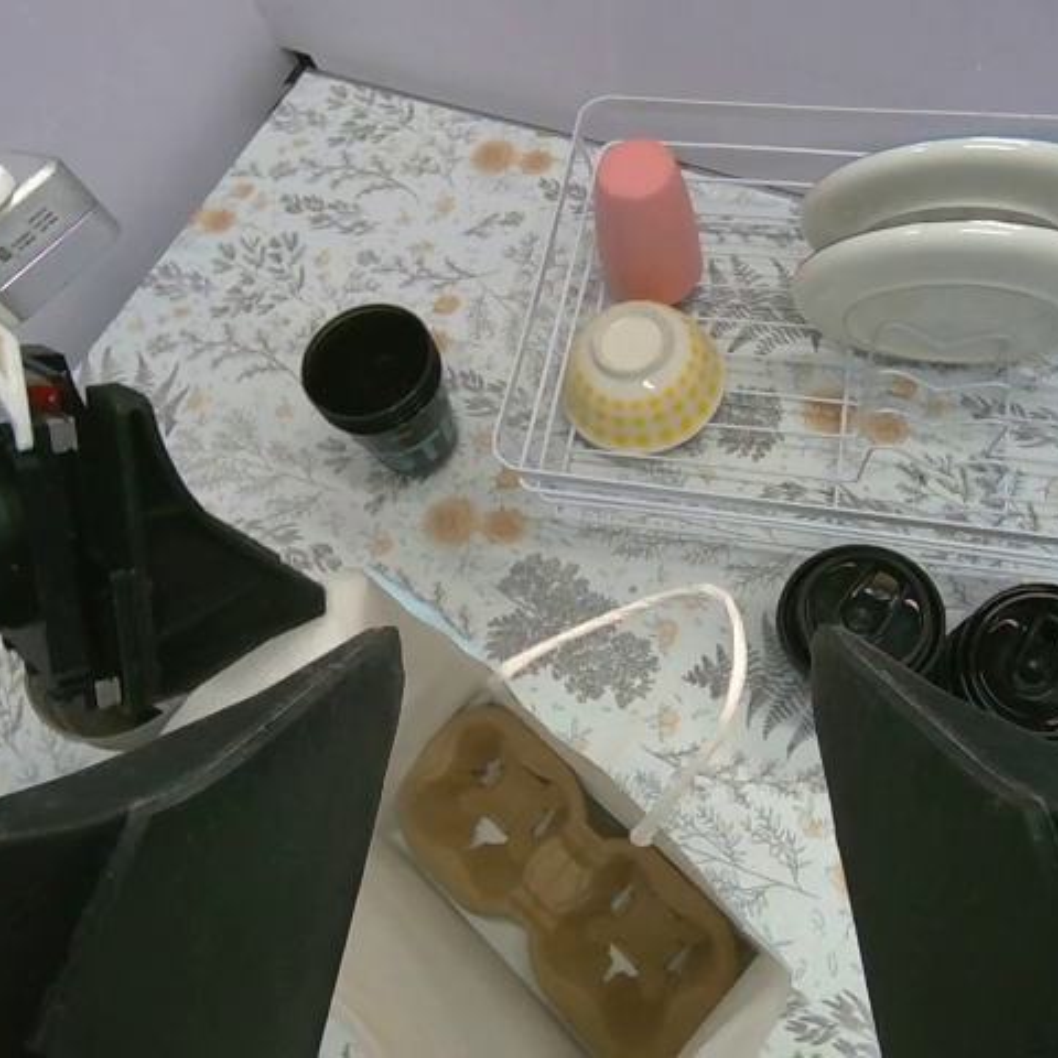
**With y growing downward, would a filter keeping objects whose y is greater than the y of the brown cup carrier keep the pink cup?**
No

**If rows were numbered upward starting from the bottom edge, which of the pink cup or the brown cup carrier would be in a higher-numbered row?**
The pink cup

